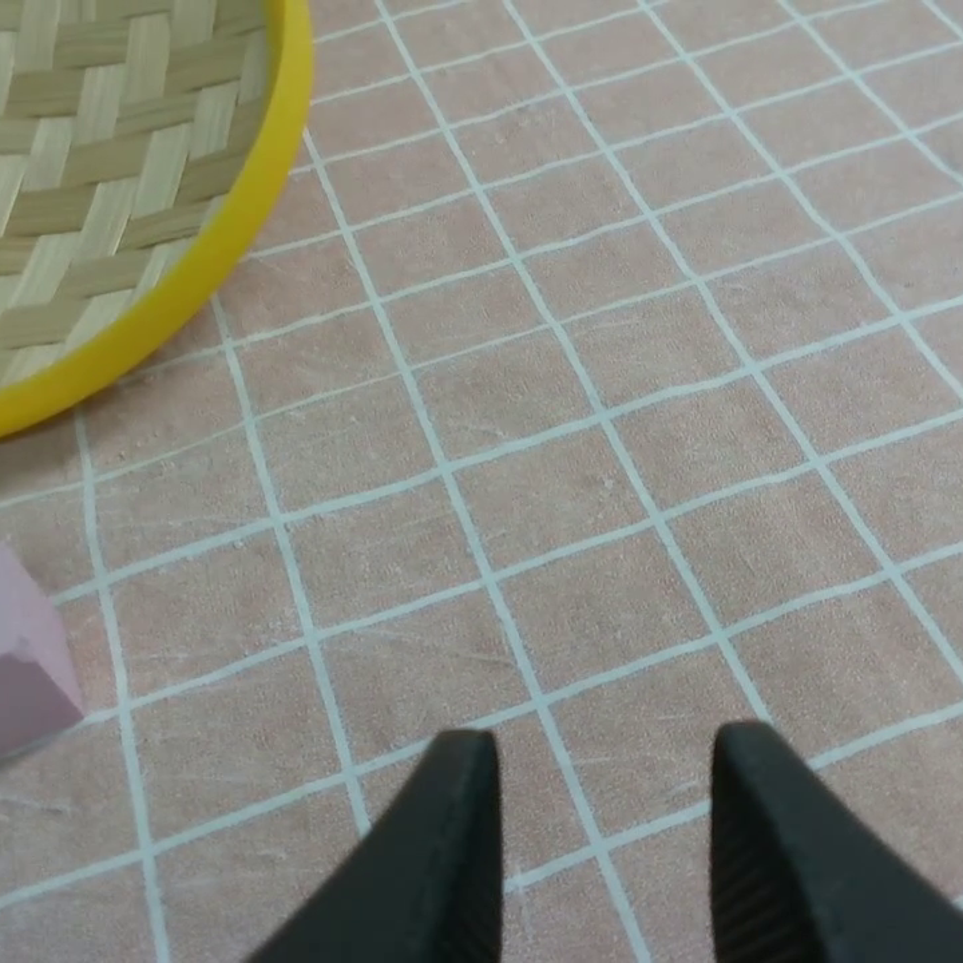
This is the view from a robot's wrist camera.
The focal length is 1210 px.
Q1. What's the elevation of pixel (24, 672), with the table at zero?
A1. 26 mm

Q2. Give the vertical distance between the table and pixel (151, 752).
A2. 0 mm

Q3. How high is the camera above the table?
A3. 257 mm

